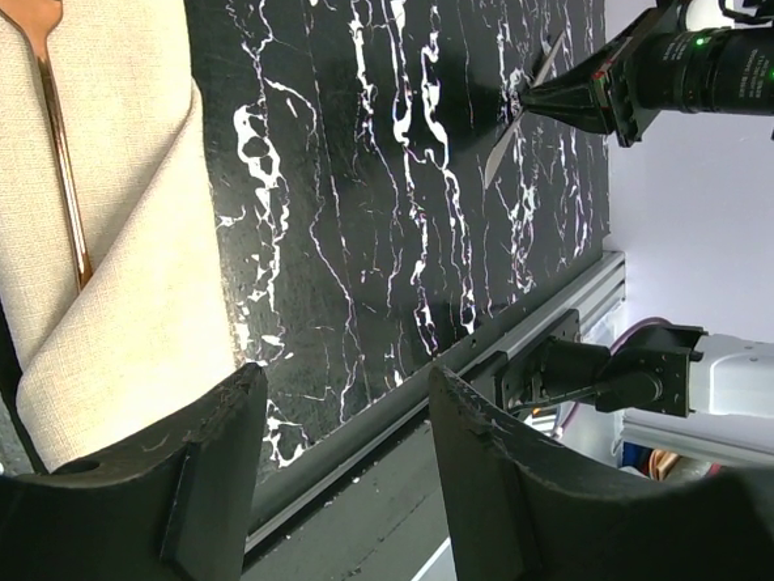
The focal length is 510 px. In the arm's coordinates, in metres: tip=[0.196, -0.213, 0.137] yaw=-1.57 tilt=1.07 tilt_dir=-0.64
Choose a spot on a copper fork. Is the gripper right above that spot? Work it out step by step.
Copper fork: at (63, 161)
Spot straight below the gripper: (170, 337)
Error right in the picture ≈ -0.041 m
Error up in the picture ≈ 0.069 m
Picture right, in the arm's axes = (cos(yaw), sin(yaw)) = (cos(-1.57), sin(-1.57)) = (0.001, -1.000)
Picture up, in the arm's axes = (-sin(yaw), cos(yaw)) = (1.000, 0.001)
Move = error right * picture right + error up * picture up = -0.041 * (0.001, -1.000) + 0.069 * (1.000, 0.001) = (0.069, 0.041) m
Target = tip + move = (0.196, -0.213) + (0.069, 0.041) = (0.265, -0.172) m
Distance to move = sqrt(0.069^2 + 0.041^2) = 0.080 m
Lined up (within 0.02 m)? 0.080 >= 0.02, so no
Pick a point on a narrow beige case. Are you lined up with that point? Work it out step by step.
Narrow beige case: at (107, 253)
Spot straight below the gripper: (170, 337)
Error right in the picture ≈ -0.027 m
Error up in the picture ≈ 0.036 m
Picture right, in the arm's axes = (cos(yaw), sin(yaw)) = (cos(-1.57), sin(-1.57)) = (0.001, -1.000)
Picture up, in the arm's axes = (-sin(yaw), cos(yaw)) = (1.000, 0.001)
Move = error right * picture right + error up * picture up = -0.027 * (0.001, -1.000) + 0.036 * (1.000, 0.001) = (0.036, 0.027) m
Target = tip + move = (0.196, -0.213) + (0.036, 0.027) = (0.232, -0.186) m
Distance to move = sqrt(0.036^2 + 0.027^2) = 0.045 m
Lined up (within 0.02 m)? 0.045 >= 0.02, so no
